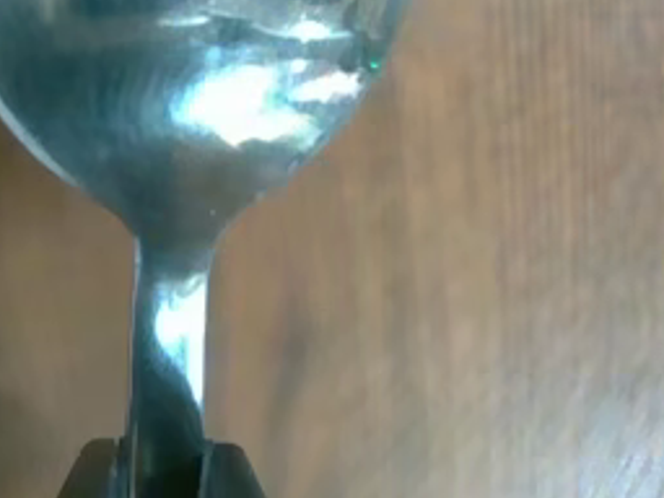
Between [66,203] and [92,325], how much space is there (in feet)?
0.07

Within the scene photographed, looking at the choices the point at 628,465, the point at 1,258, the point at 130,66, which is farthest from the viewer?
the point at 628,465

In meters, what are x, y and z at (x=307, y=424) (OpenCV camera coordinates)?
(-0.005, 0.028, 0.142)

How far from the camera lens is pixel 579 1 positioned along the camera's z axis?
0.12 metres

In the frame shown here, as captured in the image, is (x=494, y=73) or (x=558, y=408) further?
(x=558, y=408)

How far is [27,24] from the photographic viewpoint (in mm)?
73

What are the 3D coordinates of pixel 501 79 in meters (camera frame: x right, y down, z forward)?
(0.023, -0.024, 0.124)

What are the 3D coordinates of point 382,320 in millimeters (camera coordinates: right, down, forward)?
(7, 11, 137)

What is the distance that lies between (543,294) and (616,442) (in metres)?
0.03

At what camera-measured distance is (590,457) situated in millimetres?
159

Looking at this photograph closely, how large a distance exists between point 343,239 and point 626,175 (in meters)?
0.04

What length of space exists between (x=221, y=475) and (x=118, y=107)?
37 millimetres

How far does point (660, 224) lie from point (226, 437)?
7.5cm

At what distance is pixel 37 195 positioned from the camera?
114 mm

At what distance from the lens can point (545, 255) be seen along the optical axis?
0.14m

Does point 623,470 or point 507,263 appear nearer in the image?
point 507,263

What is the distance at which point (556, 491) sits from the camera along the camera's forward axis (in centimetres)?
16.0

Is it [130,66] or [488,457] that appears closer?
[130,66]

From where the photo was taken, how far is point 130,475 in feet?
0.29

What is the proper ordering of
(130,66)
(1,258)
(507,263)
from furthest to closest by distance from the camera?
(507,263), (1,258), (130,66)

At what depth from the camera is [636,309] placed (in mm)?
147

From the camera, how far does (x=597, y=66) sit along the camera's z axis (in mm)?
127

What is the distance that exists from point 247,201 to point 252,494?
0.03 m
